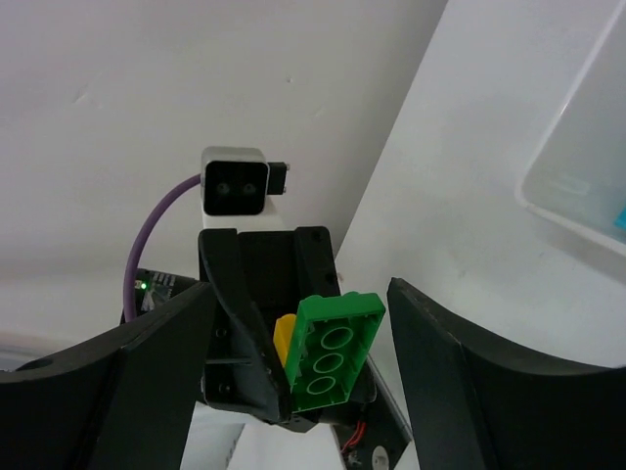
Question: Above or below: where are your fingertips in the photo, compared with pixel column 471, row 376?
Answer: above

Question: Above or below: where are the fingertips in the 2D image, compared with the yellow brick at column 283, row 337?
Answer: above

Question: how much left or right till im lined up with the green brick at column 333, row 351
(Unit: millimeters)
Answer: right: 12

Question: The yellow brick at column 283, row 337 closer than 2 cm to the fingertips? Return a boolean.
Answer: false

